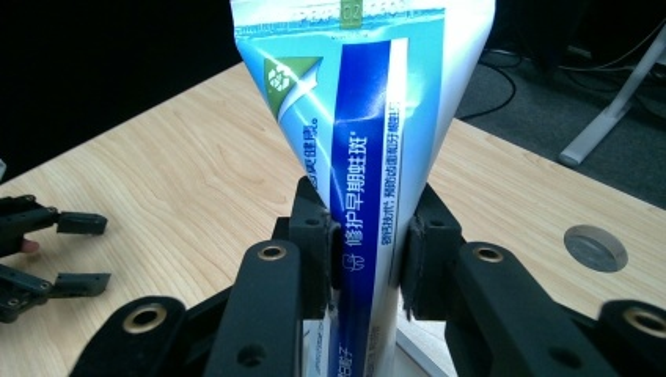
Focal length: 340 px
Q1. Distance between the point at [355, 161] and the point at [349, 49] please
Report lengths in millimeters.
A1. 25 mm.

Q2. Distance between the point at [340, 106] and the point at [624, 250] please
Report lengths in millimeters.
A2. 351 mm.

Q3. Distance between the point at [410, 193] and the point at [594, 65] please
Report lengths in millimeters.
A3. 2020 mm.

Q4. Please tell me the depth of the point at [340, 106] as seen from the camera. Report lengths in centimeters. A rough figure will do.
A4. 8 cm.

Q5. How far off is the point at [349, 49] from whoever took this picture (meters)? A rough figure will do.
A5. 0.08 m.

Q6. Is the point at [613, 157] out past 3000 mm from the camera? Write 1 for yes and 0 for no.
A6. 0

